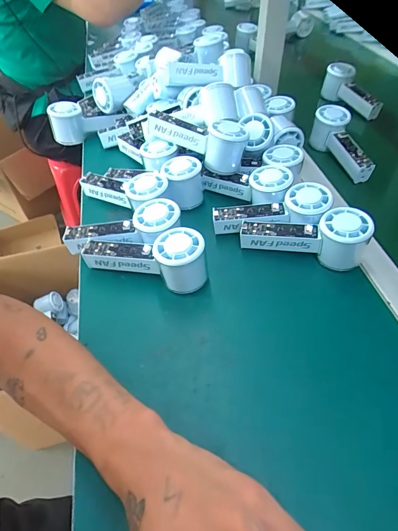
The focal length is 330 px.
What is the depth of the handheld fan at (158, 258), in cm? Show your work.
Edge pixels: (80, 255), (205, 245)
Actual span ≈ 14.9 cm
Span in pixels = √((205 - 80)² + (255 - 245)²) = 125 px
Depth = focal length × actual span / span in pixels = 330 × 14.9 / 125 = 39.3 cm
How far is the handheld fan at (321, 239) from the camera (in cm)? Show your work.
Edge pixels: (243, 222), (364, 252)
Actual span ≈ 15.5 cm
Span in pixels = √((364 - 243)² + (252 - 222)²) = 125 px
Depth = focal length × actual span / span in pixels = 330 × 15.5 / 125 = 40.9 cm
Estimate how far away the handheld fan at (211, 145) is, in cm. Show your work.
Edge pixels: (148, 132), (247, 143)
Actual span ≈ 14.5 cm
Span in pixels = √((247 - 148)² + (143 - 132)²) = 100 px
Depth = focal length × actual span / span in pixels = 330 × 14.5 / 100 = 47.9 cm
